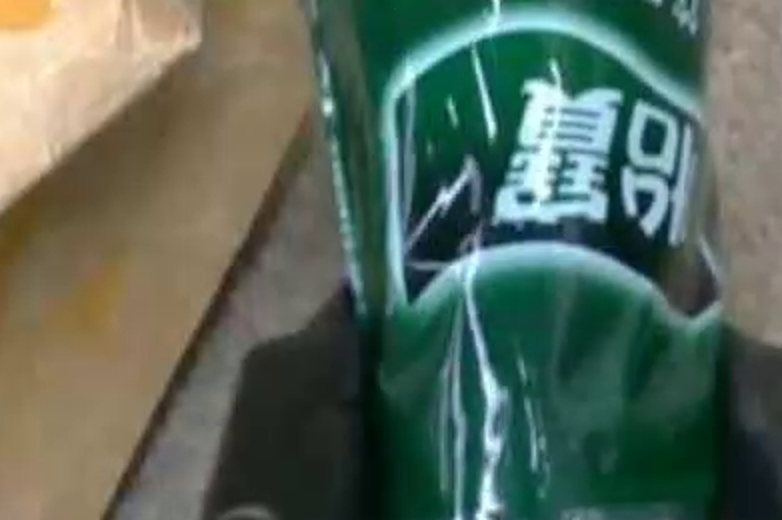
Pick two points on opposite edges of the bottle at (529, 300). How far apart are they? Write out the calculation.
Physical size ≈ 4.2 cm
Endpoints: (358, 307), (718, 293)
Size in pixels = √((718 - 358)² + (307 - 293)²) = 360 px
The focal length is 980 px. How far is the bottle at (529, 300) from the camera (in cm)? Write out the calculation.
Distance from the camera = focal length × physical size / size in pixels = 980 × 4.2 / 360 = 11.4 cm
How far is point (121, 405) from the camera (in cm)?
16.8
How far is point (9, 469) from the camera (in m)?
0.160
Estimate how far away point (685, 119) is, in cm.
11.3
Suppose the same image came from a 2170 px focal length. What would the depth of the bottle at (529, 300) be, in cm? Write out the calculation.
Distance from the camera = focal length × physical size / size in pixels = 2170 × 4.2 / 360 = 25.3 cm
